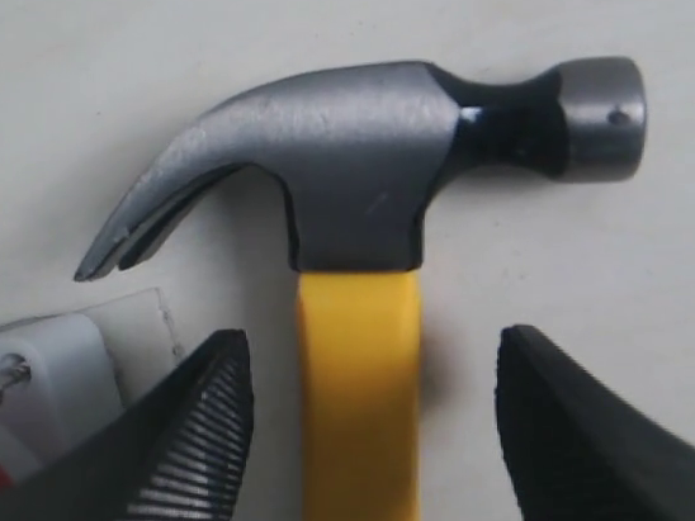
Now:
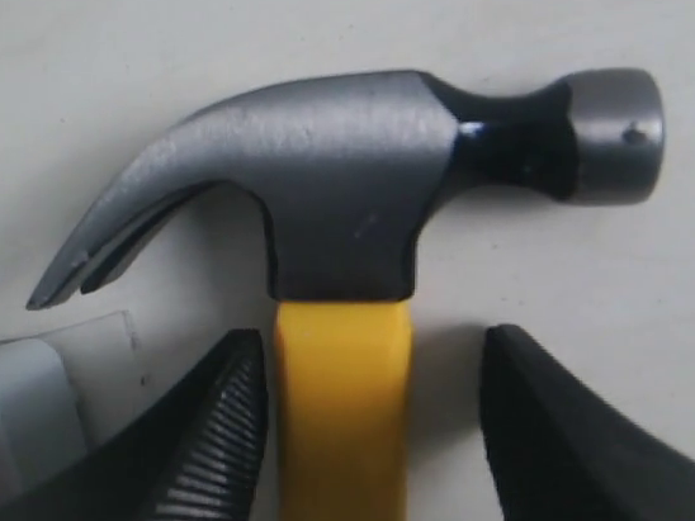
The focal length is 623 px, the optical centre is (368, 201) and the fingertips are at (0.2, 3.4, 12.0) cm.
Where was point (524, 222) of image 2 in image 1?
[522, 199]
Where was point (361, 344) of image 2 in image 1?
[375, 306]
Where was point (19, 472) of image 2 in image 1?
[66, 430]
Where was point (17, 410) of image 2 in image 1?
[64, 374]
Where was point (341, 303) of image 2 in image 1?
[356, 271]
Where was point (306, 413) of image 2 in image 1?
[325, 377]
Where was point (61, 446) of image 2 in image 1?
[101, 409]
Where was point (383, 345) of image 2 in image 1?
[395, 312]
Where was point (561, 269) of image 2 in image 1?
[556, 243]
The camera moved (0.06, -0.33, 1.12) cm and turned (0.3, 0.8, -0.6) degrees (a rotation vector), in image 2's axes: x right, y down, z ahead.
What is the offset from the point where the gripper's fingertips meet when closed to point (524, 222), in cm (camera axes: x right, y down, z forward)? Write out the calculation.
Match in image 1: (522, 199)
Lens distortion: small
Corrected for the turn = (522, 199) rotated by (-0.3, -0.8, 0.6) degrees = (513, 204)
Shift in y = 204 - 222 = -18 px
Pixels from centre = 204 - 201 = 3 px
Depth = (focal length · move down - pixels from centre · move ahead) / shift = (623 · (-0.33) - 3 · 1.12) / (-18) = (-205.59 - 3.36) / (-18) = -208.95 / (-18) = 11.6 cm
Right of the camera = (x - centre x) · depth / focal length = (524 - 368) · 11.6 / 623 = 2.9 cm
Down from the camera = (y - centre y) · depth / focal length = (222 - 201) · 11.6 / 623 = 0.4 cm
From the fingertips = (right, down, depth) - fingertips = (2.9, 0.4, 11.6) - (0.2, 3.4, 12.0) = (2.7, -3.0, -0.4) cm
Would closing now pinch that exact spot? no
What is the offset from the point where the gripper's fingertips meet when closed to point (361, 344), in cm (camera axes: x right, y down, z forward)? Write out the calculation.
Match in image 1: (375, 306)
Lens distortion: small
Corrected for the turn = (375, 306) rotated by (-0.3, -0.8, 0.6) degrees = (365, 309)
Shift in y = 309 - 344 = -35 px
Pixels from centre = 309 - 201 = 108 px
Depth = (focal length · move down - pixels from centre · move ahead) / shift = (623 · (-0.33) - 108 · 1.12) / (-35) = (-205.59 - 120.96) / (-35) = -326.55 / (-35) = 9.3 cm
Right of the camera = (x - centre x) · depth / focal length = (361 - 368) · 9.3 / 623 = -0.1 cm
Down from the camera = (y - centre y) · depth / focal length = (344 - 201) · 9.3 / 623 = 2.1 cm
From the fingertips = (right, down, depth) - fingertips = (-0.1, 2.1, 9.3) - (0.2, 3.4, 12.0) = (-0.3, -1.3, -2.7) cm
Would closing now pinch that exact spot? no
